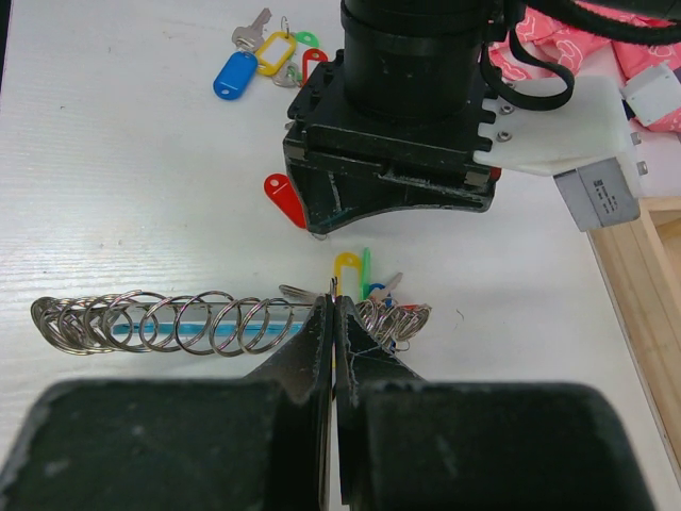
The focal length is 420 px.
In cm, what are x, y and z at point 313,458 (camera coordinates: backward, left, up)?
(-5.4, 0.4, -2.6)

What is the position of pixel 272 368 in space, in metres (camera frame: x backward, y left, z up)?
(-0.083, 0.013, -0.022)

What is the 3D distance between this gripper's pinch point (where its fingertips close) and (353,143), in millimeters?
71

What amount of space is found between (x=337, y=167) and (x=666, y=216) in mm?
375

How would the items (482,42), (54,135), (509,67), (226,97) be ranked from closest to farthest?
(482,42) < (54,135) < (226,97) < (509,67)

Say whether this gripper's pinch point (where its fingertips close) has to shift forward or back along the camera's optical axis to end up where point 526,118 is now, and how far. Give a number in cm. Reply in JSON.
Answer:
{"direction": "forward", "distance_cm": 2.4}

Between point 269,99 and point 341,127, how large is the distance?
7.00 inches

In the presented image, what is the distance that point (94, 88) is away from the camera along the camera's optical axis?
0.920 ft

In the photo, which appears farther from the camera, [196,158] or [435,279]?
[435,279]

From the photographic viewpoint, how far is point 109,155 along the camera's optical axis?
269 mm

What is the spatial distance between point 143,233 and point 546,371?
31.8cm

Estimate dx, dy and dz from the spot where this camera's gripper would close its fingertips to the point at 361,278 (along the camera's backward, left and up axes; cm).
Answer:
(-15.3, -1.7, 0.1)

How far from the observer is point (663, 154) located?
496 millimetres

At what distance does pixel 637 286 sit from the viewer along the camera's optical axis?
0.36 meters

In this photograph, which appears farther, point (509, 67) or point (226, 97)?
point (509, 67)

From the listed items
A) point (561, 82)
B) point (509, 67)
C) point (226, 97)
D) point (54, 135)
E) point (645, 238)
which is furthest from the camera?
point (509, 67)

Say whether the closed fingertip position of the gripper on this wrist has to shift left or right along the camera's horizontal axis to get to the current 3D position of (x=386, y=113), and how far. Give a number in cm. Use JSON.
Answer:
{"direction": "right", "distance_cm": 2.1}

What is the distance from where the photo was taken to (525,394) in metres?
0.03

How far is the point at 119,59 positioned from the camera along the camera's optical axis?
294 mm

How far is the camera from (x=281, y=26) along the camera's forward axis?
1.160ft

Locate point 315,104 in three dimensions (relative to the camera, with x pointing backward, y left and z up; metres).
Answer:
(-0.191, 0.011, 0.070)

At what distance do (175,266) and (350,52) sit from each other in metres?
0.17

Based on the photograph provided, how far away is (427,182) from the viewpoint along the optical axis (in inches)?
7.22

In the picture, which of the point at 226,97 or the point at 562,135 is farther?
the point at 226,97

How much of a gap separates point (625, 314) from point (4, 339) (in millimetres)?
463

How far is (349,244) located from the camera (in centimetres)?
30.9

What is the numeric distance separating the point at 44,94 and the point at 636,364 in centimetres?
50.8
